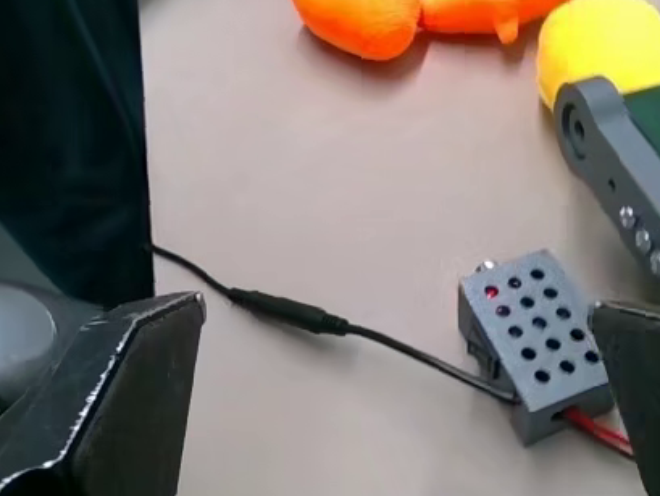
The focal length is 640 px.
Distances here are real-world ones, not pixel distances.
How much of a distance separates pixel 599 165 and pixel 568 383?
82mm

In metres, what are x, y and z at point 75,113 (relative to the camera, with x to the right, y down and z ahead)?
(-0.285, -0.149, 0.731)

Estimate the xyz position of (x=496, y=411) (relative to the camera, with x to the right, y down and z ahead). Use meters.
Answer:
(0.063, 0.062, 0.238)

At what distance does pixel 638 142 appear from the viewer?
0.224m

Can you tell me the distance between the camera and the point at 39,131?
0.724 meters

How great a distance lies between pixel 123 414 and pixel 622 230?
0.207 m

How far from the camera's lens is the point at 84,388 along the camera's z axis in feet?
0.214

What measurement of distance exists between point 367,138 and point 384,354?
0.129m

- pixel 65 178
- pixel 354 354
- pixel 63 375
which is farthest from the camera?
pixel 65 178

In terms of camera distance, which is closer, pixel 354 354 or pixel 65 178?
pixel 354 354

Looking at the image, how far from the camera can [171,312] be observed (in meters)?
0.086

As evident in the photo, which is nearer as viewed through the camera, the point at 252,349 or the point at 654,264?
the point at 654,264

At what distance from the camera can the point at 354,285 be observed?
0.282 meters

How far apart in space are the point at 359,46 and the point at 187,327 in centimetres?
29.3

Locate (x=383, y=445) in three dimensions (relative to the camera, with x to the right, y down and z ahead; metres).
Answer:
(0.020, 0.073, 0.234)

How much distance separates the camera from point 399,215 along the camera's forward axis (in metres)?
0.304

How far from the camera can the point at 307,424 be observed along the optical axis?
0.796ft

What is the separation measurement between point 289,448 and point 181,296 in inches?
6.29

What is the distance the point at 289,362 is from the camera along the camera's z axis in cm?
26.1

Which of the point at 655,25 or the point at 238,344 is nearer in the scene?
the point at 238,344

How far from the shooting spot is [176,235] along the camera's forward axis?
31.6 centimetres

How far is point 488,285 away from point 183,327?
0.169 meters

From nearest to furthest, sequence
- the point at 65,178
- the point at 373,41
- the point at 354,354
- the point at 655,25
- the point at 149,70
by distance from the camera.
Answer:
the point at 354,354
the point at 655,25
the point at 373,41
the point at 149,70
the point at 65,178
